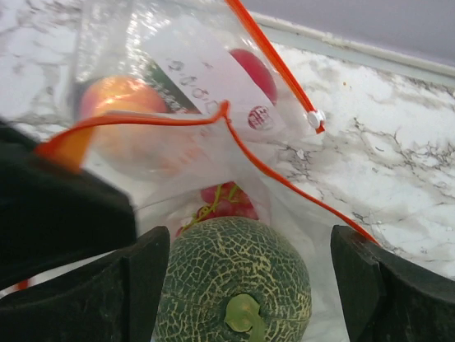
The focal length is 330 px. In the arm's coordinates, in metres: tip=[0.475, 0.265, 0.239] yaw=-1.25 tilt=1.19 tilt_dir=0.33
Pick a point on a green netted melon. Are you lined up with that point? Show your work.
Green netted melon: pixel (220, 273)
Going straight down, the gripper lands at: (261, 268)
Offset right in the image ≈ -0.019 m
Offset up in the image ≈ -0.017 m
Image right, in the arm's axes = (cos(yaw), sin(yaw)) = (cos(-1.25), sin(-1.25)) = (0.315, -0.949)
Image up, in the arm's axes = (-sin(yaw), cos(yaw)) = (0.949, 0.315)
Move = offset right · image right + offset up · image up = -0.019 · (0.315, -0.949) + (-0.017) · (0.949, 0.315) = (-0.022, 0.013) m
New position = tip + move = (0.475, 0.265) + (-0.022, 0.013) = (0.453, 0.278) m
Distance to move = √((-0.022)² + 0.013²) = 0.026 m
Lined up (within 0.02 m)? 0.026 ≥ 0.02, so no
